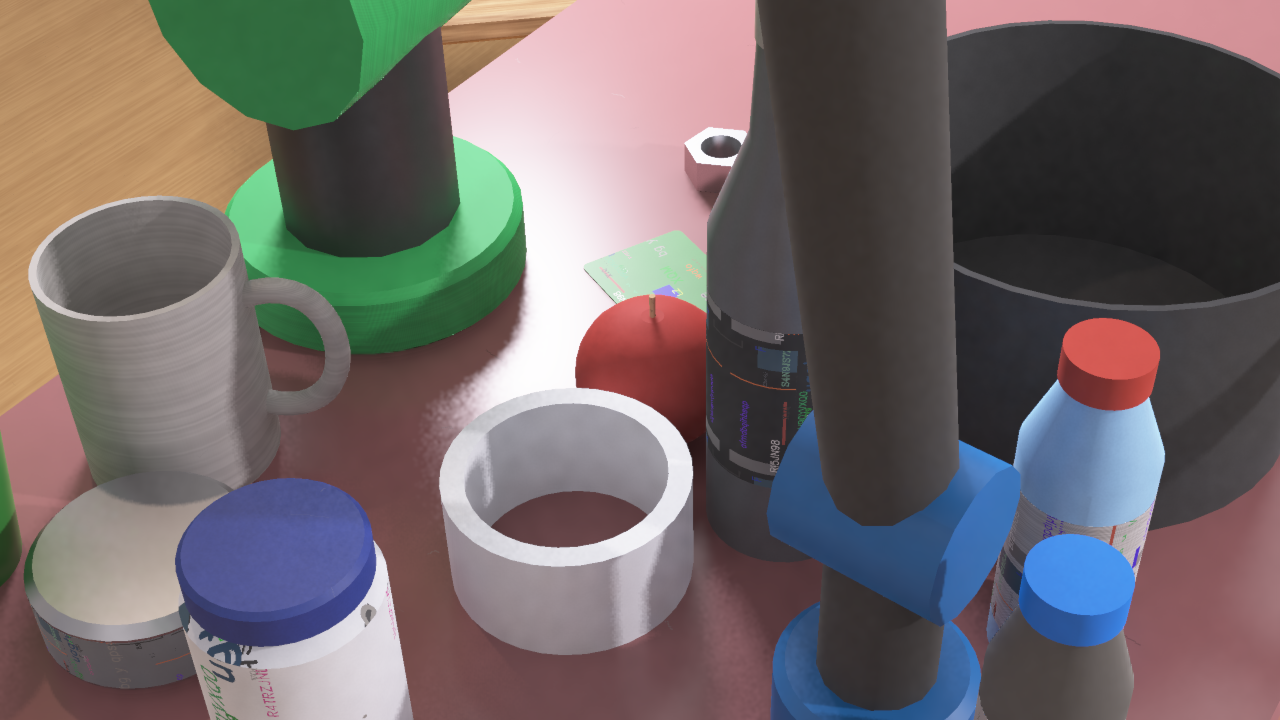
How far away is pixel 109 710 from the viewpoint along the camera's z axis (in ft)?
2.02

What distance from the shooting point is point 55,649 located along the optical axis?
0.62 metres

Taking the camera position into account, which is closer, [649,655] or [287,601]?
[287,601]

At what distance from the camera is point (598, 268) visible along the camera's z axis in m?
0.80

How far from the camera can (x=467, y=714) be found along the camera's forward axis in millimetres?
611

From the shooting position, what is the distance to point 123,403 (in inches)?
25.66

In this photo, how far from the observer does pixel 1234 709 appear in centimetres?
60.5

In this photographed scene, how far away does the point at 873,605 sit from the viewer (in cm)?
53.2

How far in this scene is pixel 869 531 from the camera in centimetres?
50.6

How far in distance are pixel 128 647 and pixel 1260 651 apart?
406mm

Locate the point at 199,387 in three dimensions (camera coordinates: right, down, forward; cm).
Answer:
(-16.9, 1.1, 65.6)

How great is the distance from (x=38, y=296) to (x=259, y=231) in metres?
0.15

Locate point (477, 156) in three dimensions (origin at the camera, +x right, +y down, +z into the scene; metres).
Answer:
(-0.077, -0.097, 0.816)

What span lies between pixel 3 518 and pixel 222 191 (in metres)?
1.64

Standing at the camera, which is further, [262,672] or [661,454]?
[661,454]

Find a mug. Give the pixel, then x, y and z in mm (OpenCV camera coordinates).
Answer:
[179, 354], at (-173, -2, 642)

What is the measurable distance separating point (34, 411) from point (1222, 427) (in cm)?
48.9
